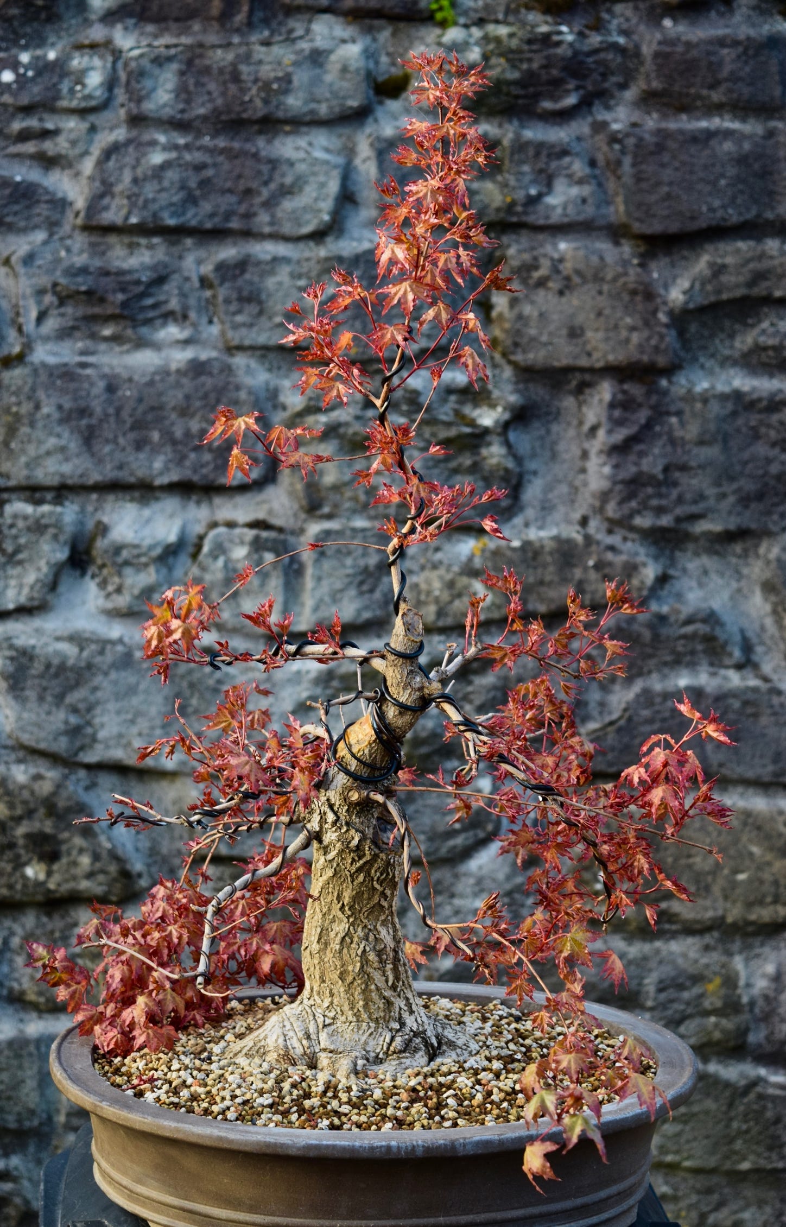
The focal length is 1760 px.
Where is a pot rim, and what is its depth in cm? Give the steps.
Pixel: (368, 1143)
Endpoints: (69, 1098), (692, 1083)
Apparent size = √((692 - 69)² + (1098 - 1083)²) = 623 px
Actual size ≈ 38.8 cm
Depth = focal length · actual size / apparent size = 1760 · 38.8 / 623 = 109.6 cm
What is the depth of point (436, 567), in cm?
166.4
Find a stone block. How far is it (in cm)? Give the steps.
Pixel: (215, 184)
Endpoints: (90, 182), (340, 187)
Apparent size = √((340 - 90)² + (187 - 182)²) = 250 px
Actual size ≈ 23.7 cm
Depth = focal length · actual size / apparent size = 1760 · 23.7 / 250 = 166.8 cm
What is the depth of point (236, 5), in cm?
167.7
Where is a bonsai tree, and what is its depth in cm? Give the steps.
Pixel: (382, 715)
Endpoints: (374, 1059), (443, 54)
Apparent size = √((443 - 374)² + (1059 - 54)²) = 1007 px
Actual size ≈ 69.5 cm
Depth = focal length · actual size / apparent size = 1760 · 69.5 / 1007 = 121.5 cm
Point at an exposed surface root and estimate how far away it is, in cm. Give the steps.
Pixel: (354, 1044)
Endpoints: (239, 1042), (475, 1044)
Apparent size = √((475 - 239)² + (1044 - 1042)²) = 236 px
Actual size ≈ 16.2 cm
Depth = focal length · actual size / apparent size = 1760 · 16.2 / 236 = 120.8 cm
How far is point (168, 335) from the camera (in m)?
1.679
